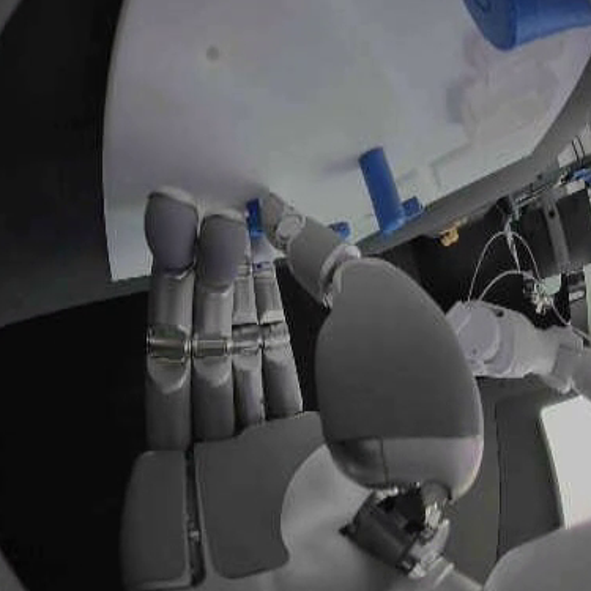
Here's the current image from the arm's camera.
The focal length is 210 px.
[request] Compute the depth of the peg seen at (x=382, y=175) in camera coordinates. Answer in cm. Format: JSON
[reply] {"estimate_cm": 10.8}
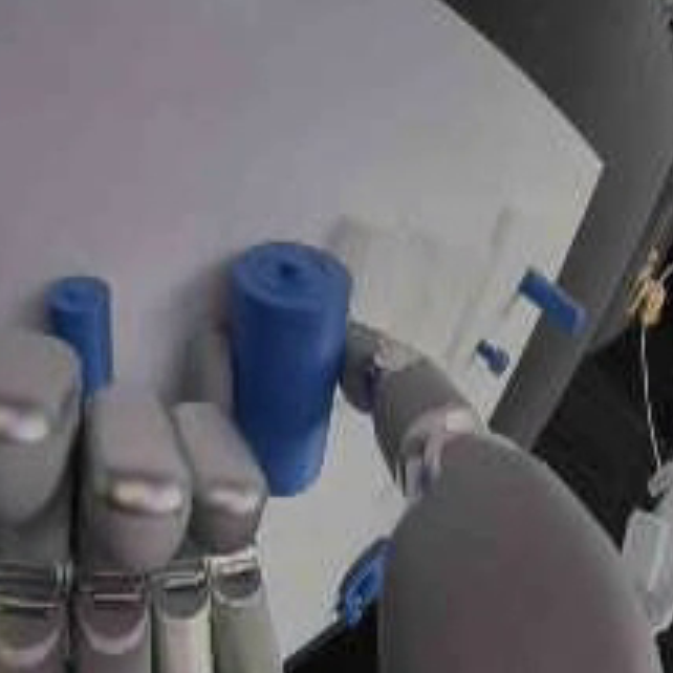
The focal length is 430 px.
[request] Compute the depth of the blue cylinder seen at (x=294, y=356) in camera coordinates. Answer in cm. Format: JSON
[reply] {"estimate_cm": 11.3}
